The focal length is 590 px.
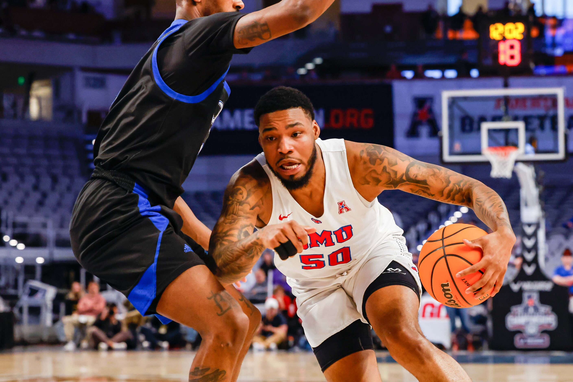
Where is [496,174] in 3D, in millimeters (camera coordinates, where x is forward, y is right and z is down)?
(9836, 3489, -279)

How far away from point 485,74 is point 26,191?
528 inches

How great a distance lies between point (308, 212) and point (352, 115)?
38.3 feet

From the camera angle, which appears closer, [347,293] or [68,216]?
[347,293]

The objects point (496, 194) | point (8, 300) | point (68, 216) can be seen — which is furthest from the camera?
point (68, 216)

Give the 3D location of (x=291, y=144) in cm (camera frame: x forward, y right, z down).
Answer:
(333, 3, -26)

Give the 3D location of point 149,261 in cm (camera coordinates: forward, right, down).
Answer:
(259, -60, 31)

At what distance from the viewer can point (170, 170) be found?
2.79 meters

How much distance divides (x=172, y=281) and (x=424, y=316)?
7.24 m

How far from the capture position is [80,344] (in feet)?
36.5

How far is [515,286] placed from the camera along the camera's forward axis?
31.0 feet

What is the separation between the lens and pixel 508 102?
404 inches

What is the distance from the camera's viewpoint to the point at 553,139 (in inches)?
382

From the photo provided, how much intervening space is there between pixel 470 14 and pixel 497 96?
10860 millimetres

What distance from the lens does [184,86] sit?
106 inches

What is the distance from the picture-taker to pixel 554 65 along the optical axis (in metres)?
18.2

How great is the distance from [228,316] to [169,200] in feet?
2.21

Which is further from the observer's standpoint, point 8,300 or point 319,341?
point 8,300

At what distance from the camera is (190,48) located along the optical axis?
104 inches

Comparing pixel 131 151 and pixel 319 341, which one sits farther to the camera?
pixel 319 341

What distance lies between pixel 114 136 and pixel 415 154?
1544cm

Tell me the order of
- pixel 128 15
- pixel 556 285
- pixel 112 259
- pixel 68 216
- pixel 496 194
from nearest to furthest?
pixel 112 259 → pixel 496 194 → pixel 556 285 → pixel 68 216 → pixel 128 15

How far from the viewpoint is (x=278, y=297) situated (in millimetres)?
10266
